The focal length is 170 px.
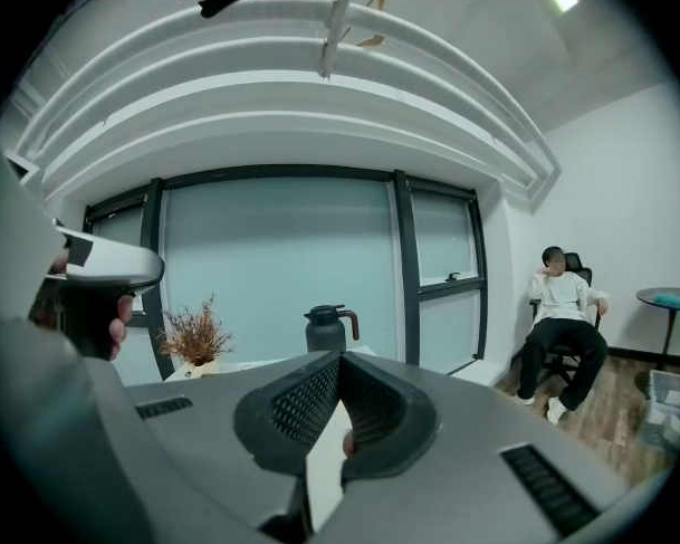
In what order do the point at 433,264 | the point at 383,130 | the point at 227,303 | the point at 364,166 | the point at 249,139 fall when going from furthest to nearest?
the point at 433,264 > the point at 364,166 > the point at 227,303 > the point at 383,130 > the point at 249,139

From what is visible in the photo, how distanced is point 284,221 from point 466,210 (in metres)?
1.63

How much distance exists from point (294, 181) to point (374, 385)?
1.17m

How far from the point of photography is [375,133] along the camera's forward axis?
745mm

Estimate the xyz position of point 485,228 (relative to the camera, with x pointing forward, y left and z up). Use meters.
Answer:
(1.235, -1.343, 0.401)

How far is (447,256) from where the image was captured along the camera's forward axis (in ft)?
4.13

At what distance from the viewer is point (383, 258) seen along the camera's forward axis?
1131 millimetres

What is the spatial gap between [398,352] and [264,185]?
1476 mm

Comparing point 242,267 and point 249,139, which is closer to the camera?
point 249,139

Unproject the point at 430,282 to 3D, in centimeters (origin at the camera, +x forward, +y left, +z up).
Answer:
(121.0, -70.3, -8.0)

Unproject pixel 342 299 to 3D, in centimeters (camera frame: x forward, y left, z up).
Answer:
(105.4, -1.4, -17.7)

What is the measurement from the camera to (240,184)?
0.91 meters

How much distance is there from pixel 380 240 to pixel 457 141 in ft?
3.29

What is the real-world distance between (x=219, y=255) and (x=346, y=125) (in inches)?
40.09

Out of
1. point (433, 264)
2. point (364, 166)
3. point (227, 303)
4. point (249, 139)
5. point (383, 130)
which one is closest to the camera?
point (249, 139)

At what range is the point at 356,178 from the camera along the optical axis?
106.7 centimetres

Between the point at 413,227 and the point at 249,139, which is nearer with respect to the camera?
the point at 249,139

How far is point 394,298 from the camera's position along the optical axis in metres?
1.14

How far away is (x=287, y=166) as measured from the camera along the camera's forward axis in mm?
923

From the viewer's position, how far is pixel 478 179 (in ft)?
3.52

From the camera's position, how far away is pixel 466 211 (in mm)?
1342

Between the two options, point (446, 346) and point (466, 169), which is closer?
point (466, 169)

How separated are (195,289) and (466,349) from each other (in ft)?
7.36
